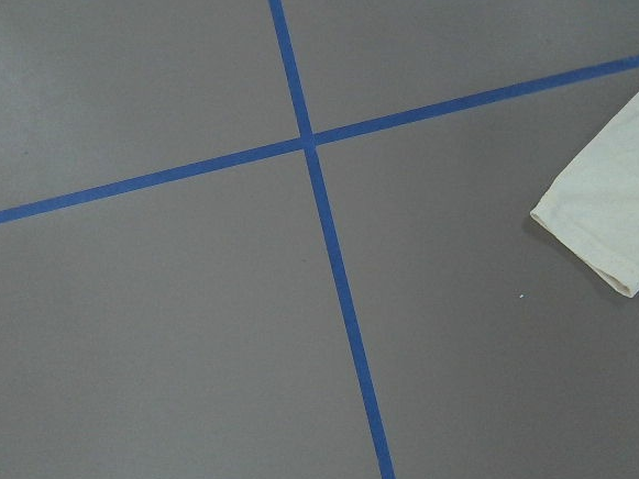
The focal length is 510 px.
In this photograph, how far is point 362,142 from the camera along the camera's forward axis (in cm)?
41.3

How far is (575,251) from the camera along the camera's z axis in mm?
396

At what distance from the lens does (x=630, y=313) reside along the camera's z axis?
395 millimetres

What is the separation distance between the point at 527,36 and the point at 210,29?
0.845ft

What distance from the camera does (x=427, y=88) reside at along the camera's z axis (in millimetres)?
415

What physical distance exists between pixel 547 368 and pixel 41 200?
16.67 inches

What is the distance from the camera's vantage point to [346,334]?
0.400 m

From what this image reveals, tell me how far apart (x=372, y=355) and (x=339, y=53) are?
24.5cm

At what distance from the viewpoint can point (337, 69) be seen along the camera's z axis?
0.419m

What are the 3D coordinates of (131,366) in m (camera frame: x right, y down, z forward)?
(-0.149, 0.101, 0.402)

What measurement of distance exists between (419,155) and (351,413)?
0.210 metres

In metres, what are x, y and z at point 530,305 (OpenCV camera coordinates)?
(0.163, 0.052, 0.398)

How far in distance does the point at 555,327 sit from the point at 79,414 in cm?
37.9

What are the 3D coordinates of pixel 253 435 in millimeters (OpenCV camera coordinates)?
(-51, 153, 395)

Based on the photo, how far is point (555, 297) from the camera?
1.306 feet

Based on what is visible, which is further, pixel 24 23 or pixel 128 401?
pixel 24 23

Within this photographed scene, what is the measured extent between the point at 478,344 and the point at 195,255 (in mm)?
233

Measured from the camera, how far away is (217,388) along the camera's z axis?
398 mm

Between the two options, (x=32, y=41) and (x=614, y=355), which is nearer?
(x=614, y=355)

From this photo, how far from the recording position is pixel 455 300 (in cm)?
40.0

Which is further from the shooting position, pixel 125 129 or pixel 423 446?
pixel 125 129
